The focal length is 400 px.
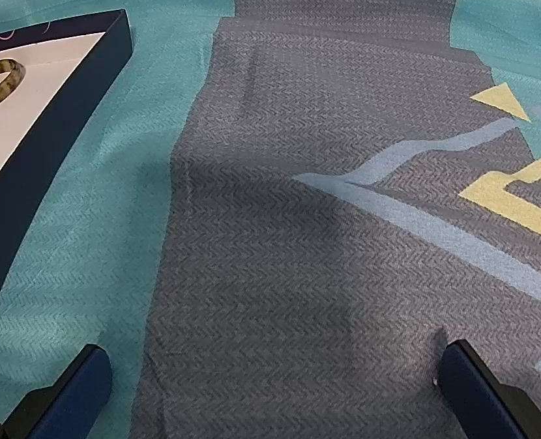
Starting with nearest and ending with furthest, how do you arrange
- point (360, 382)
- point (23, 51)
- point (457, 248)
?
point (360, 382)
point (457, 248)
point (23, 51)

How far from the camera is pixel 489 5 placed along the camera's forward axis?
0.245m

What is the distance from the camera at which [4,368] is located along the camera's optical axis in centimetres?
10.6

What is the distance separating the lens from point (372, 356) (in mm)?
110

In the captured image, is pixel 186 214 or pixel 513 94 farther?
pixel 513 94

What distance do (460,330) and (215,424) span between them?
8.0cm

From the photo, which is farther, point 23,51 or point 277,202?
point 23,51

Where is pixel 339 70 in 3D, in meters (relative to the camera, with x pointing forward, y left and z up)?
(0.202, -0.037, 0.080)

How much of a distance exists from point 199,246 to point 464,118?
5.61 inches

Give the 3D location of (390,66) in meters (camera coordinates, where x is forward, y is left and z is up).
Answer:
(0.206, -0.066, 0.086)

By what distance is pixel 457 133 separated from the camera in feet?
0.563

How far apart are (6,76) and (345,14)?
0.819ft

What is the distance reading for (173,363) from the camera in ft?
0.362

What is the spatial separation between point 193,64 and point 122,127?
58 millimetres

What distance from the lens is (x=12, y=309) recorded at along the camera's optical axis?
0.120 meters

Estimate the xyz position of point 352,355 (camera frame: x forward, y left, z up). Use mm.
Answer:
(111, -24, -39)

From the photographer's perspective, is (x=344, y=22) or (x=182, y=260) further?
(x=344, y=22)

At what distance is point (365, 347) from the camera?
11.2 centimetres

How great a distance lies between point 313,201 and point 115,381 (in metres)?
0.090

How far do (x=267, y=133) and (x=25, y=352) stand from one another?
0.129m

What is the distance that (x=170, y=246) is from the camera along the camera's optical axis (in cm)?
13.6

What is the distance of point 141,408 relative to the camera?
0.331 feet

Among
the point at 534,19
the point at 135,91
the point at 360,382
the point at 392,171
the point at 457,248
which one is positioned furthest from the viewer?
the point at 534,19
